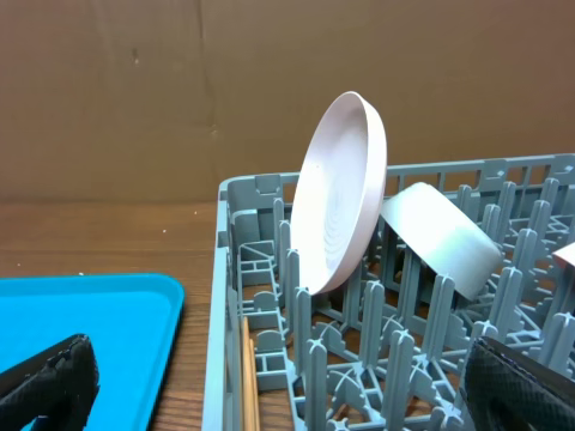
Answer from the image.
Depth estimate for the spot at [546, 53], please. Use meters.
0.523 meters.
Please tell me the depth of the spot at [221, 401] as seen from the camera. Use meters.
0.179 meters.
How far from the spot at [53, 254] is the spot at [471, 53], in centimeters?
62.0 centimeters.
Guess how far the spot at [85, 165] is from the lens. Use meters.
0.628 meters.
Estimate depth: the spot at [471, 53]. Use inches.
20.7 inches.
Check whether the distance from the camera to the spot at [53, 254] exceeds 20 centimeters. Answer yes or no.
Yes.
